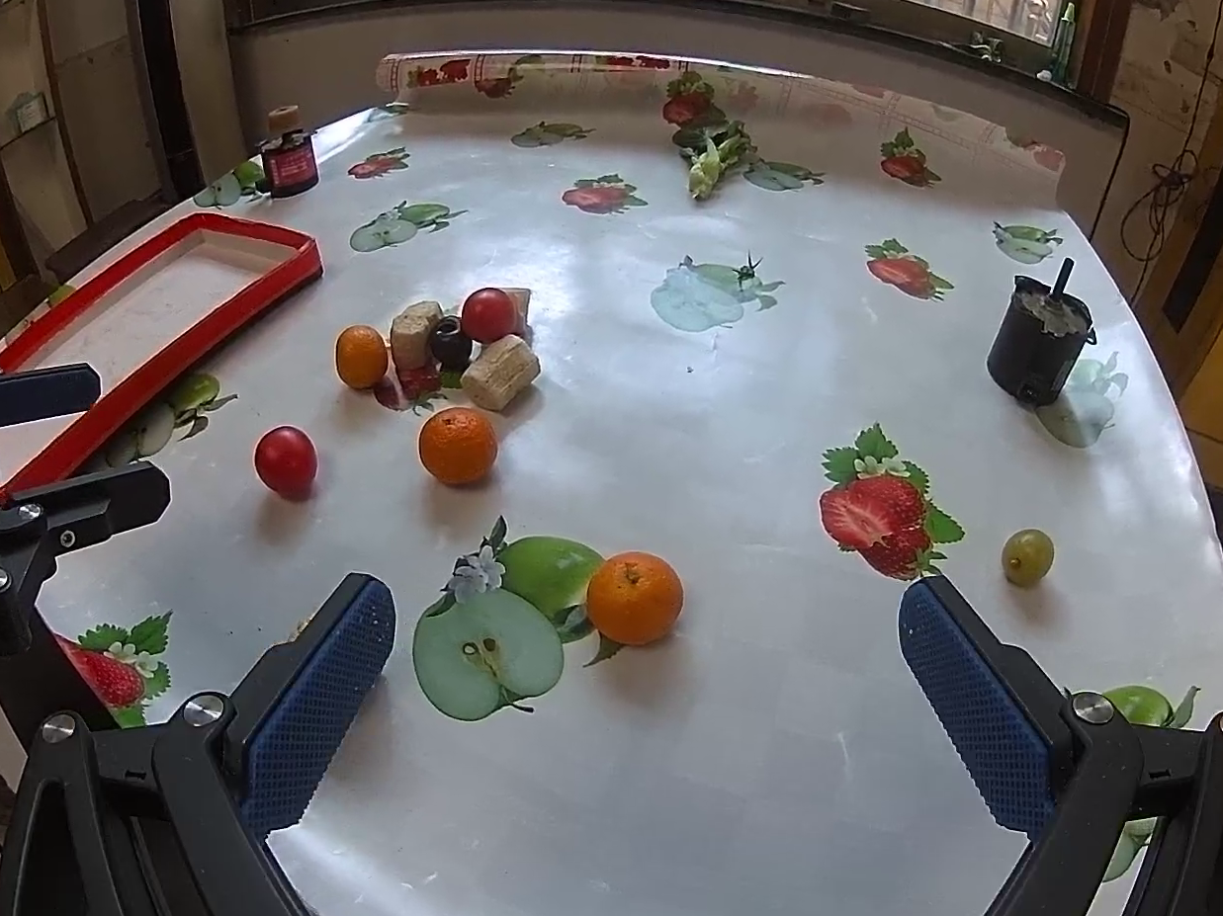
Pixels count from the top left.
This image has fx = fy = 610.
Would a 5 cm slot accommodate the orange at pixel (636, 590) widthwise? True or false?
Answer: True.
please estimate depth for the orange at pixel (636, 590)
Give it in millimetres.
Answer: The orange at pixel (636, 590) sits about 209 mm away.
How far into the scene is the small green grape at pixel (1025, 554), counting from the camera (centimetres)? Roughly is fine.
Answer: Somewhere near 23 cm.
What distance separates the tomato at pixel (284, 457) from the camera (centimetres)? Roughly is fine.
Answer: It's roughly 25 cm from the lens.
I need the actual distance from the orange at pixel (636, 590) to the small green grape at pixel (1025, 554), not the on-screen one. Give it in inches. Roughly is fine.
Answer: It comes to 7 in.
